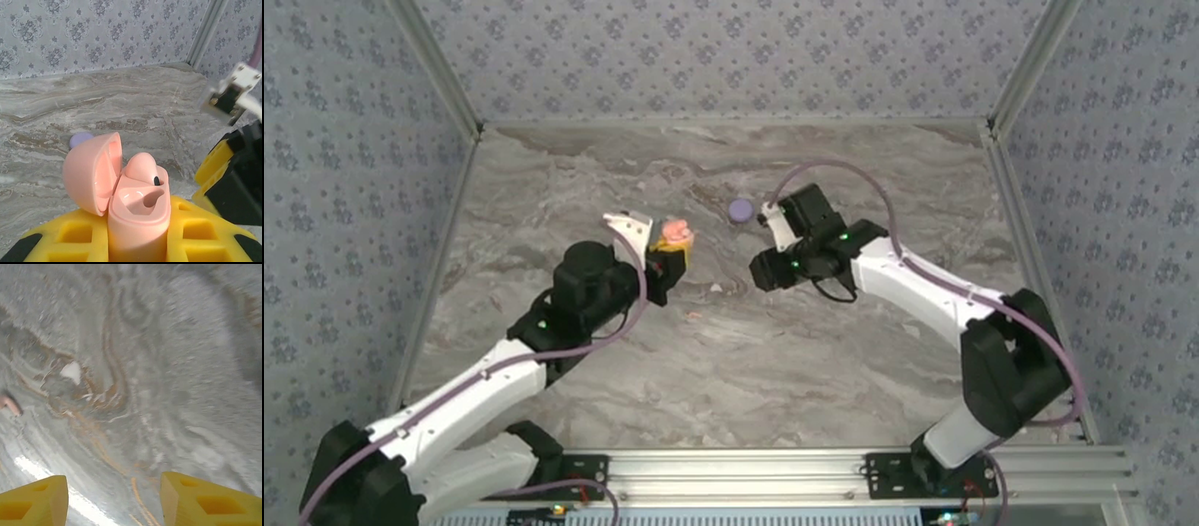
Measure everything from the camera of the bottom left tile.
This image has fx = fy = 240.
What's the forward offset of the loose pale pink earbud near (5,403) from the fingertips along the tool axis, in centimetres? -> 12.8 cm
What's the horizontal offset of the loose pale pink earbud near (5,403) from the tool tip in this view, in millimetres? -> left: 101 mm
